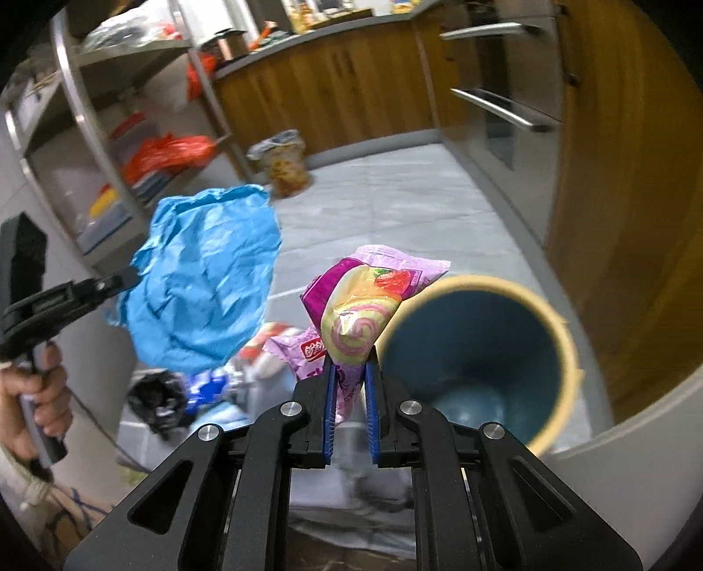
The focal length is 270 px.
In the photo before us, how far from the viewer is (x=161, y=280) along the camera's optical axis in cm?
16.4

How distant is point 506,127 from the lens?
521 mm

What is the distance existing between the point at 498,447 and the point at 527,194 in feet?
2.271

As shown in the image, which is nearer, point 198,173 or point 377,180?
point 198,173

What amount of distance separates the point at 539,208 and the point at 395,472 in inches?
24.18

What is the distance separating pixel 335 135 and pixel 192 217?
54.02 inches

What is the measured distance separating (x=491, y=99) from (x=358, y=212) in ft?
2.132

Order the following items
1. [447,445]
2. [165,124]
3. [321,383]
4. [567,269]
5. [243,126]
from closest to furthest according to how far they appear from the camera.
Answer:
[447,445] < [321,383] < [567,269] < [165,124] < [243,126]

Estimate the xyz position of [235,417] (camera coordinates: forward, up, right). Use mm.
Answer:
(315, -173, -160)

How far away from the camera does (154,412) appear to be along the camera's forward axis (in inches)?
11.72

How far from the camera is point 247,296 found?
18.2 centimetres

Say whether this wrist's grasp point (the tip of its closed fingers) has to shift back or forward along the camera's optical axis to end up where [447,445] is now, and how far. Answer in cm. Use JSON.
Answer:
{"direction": "back", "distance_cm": 6.8}

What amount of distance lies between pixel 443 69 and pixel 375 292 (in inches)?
46.63

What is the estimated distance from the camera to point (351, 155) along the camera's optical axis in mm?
1407

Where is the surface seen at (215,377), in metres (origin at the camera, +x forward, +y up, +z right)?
(0.334, -0.124, -0.195)

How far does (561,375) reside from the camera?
235mm

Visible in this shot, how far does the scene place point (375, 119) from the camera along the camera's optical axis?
48.82 inches

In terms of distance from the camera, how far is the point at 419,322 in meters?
0.371

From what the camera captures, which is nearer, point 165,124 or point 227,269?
point 227,269

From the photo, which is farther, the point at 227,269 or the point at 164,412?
the point at 164,412

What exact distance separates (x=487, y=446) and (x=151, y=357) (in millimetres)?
210

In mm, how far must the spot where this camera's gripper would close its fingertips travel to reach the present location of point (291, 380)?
262

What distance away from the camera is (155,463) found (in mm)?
295

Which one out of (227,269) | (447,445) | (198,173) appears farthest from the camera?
(198,173)

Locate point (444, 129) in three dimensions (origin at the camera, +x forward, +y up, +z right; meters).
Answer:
(1.143, 0.821, 0.470)

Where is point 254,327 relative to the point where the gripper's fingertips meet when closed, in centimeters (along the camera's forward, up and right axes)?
(5.6, 1.0, -7.2)

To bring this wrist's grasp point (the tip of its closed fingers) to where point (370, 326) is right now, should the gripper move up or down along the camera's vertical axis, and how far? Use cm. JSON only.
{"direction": "up", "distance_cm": 2.3}
